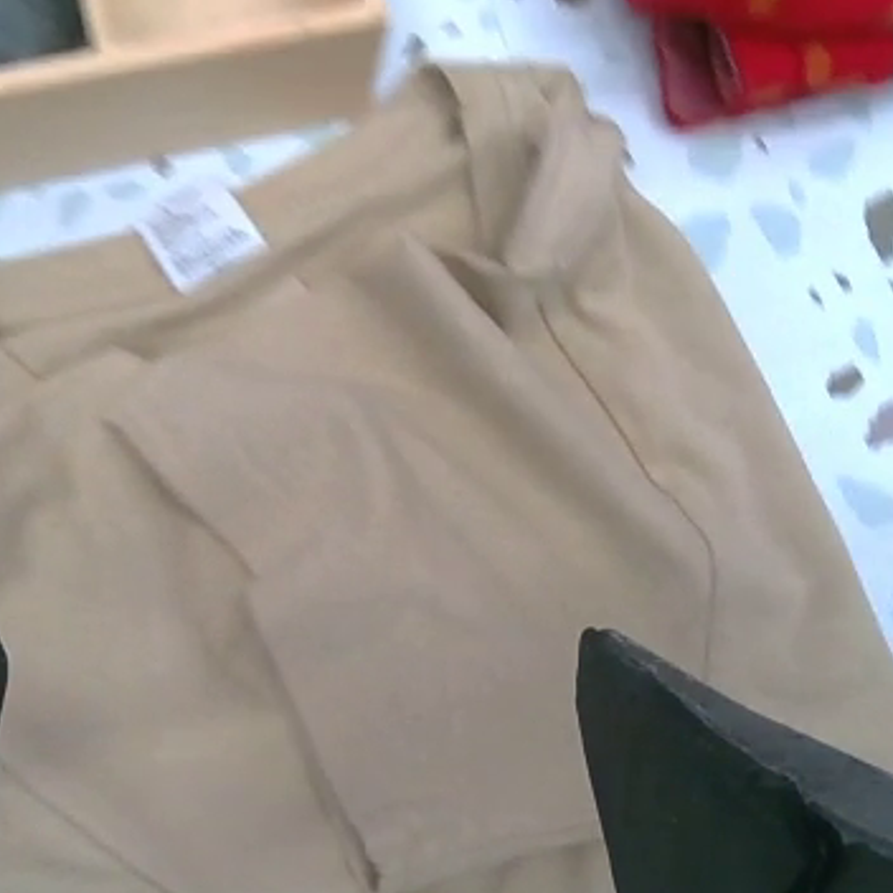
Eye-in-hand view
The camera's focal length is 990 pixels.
- Give me the width of the white care label, please.
[a] 0.06 meters
[b] 0.10 meters
[c] 0.02 meters
[d] 0.03 meters
- d
- Give the depth of the tan cloth relative to the camera.
[a] 0.59 meters
[b] 0.15 meters
[c] 1.18 meters
[d] 0.29 meters
- d
